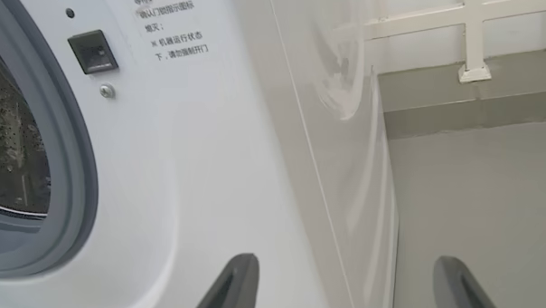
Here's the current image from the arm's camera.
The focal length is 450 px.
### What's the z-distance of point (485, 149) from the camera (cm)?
87.5 cm

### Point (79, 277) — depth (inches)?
15.2 in

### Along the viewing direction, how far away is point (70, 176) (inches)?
12.2 in

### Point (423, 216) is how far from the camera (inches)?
29.4 in

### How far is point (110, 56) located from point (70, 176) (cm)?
10.0 cm

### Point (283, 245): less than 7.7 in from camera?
No

